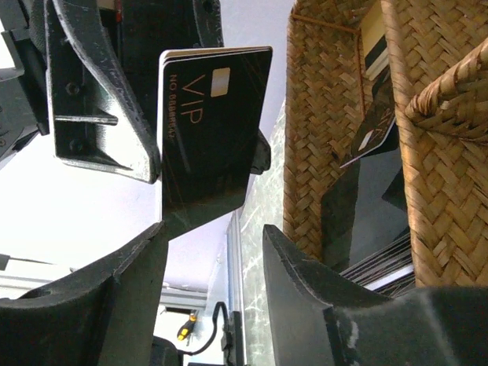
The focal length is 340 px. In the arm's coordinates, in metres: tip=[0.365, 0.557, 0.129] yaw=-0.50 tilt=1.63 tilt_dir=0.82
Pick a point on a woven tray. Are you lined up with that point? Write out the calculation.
Woven tray: at (474, 64)
Spot straight below the gripper: (354, 255)
Offset right in the image ≈ 0.092 m
Offset up in the image ≈ -0.026 m, ignoring height (the point only appears above the landing spot because of the viewpoint)
Image right, in the arm's axes = (cos(yaw), sin(yaw)) = (cos(-0.50), sin(-0.50)) = (0.878, -0.479)
Image up, in the arm's axes = (-sin(yaw), cos(yaw)) = (0.479, 0.878)
Move = offset right * image right + offset up * image up = 0.092 * (0.878, -0.479) + (-0.026) * (0.479, 0.878) = (0.068, -0.067) m
Goal = tip + move = (0.365, 0.557) + (0.068, -0.067) = (0.433, 0.490) m
Distance to move = sqrt(0.068^2 + (-0.067)^2) = 0.095 m
Lined up (within 0.02 m)? 0.095 >= 0.02, so no
